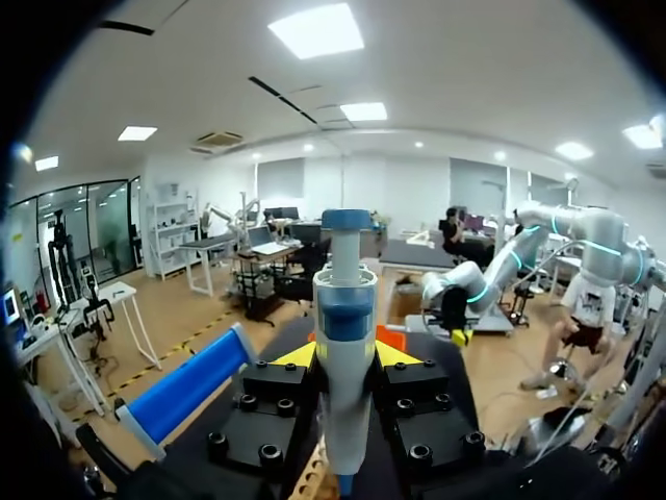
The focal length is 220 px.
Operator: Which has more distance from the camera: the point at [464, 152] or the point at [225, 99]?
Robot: point at [464, 152]
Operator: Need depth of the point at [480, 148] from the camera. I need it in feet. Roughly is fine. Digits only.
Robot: 11
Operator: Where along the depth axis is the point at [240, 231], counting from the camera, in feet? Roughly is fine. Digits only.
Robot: 9
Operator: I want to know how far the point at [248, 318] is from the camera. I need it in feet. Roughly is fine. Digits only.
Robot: 8
